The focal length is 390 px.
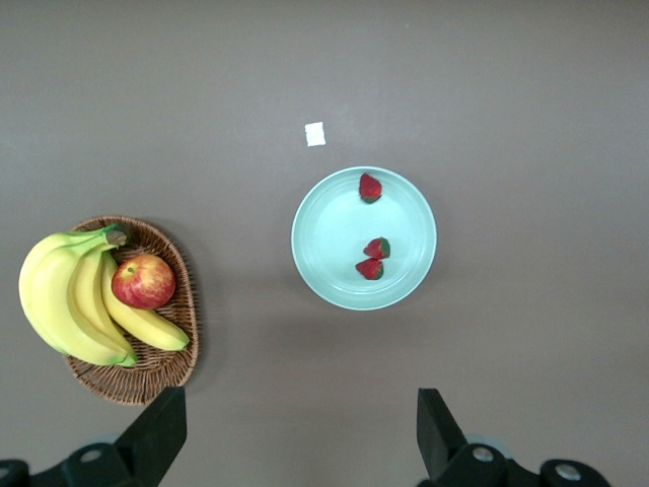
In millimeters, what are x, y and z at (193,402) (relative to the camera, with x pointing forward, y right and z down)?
(603, -208, 238)

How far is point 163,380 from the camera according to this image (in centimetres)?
58.2

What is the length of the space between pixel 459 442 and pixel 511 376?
54.1cm

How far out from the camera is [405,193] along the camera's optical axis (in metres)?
0.54

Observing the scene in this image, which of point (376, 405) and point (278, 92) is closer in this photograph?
point (278, 92)

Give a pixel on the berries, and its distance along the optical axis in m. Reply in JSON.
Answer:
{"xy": [369, 186], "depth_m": 0.531}

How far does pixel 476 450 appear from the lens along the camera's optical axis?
10.6 cm

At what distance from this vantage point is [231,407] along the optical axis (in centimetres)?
60.2

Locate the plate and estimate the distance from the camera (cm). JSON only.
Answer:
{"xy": [335, 234], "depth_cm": 55.5}

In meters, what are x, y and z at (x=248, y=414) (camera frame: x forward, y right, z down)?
(0.603, -0.121, 0.257)

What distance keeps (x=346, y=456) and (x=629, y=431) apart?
42.8cm

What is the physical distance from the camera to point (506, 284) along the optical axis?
1.850 feet

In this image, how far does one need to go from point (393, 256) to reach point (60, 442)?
60.1 cm

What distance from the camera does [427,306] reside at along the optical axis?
0.57 metres

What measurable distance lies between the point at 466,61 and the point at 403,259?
28.0 centimetres

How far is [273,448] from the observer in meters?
0.61

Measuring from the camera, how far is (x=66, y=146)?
1.816 ft

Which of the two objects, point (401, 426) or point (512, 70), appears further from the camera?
point (401, 426)
